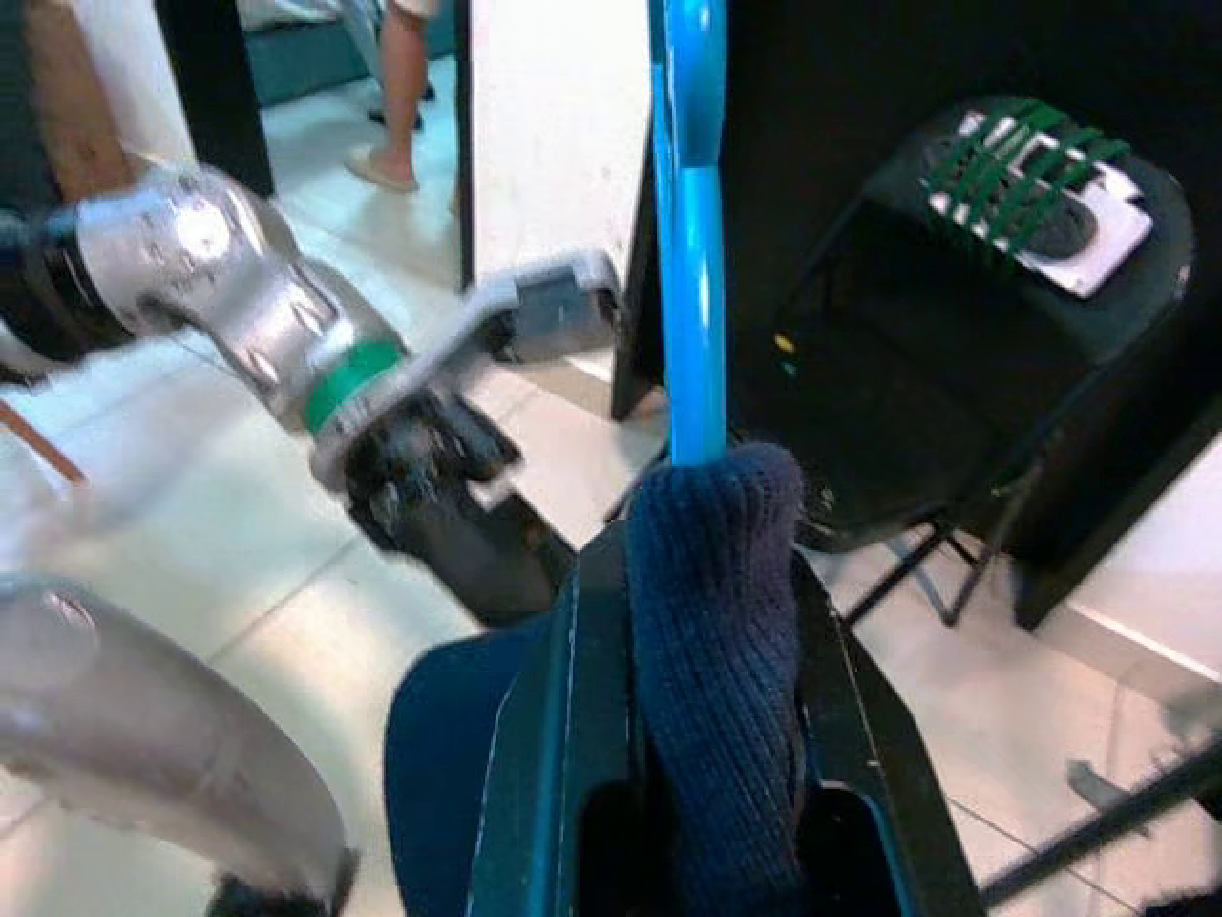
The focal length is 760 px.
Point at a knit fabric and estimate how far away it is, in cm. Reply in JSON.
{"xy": [711, 530], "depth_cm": 6.6}
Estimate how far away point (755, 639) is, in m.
0.067
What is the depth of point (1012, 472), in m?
0.867
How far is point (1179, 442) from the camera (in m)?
0.908
